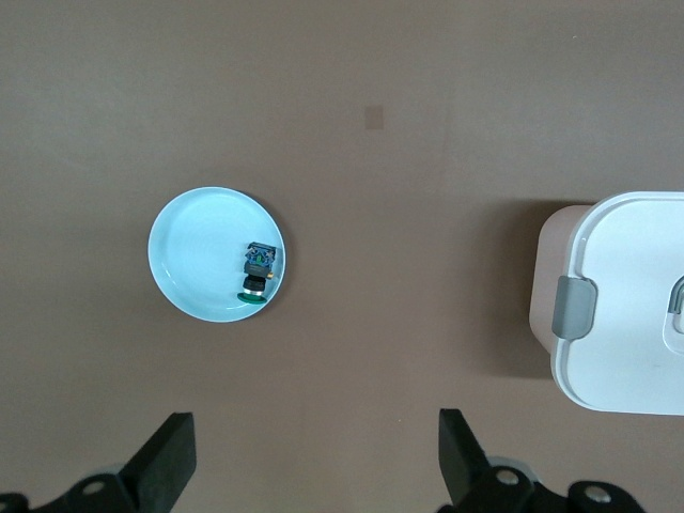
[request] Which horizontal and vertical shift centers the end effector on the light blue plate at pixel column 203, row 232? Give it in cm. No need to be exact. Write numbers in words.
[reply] Eighteen centimetres to the left, seven centimetres up.
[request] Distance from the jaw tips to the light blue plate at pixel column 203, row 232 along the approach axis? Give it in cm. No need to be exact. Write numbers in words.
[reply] Forty centimetres.
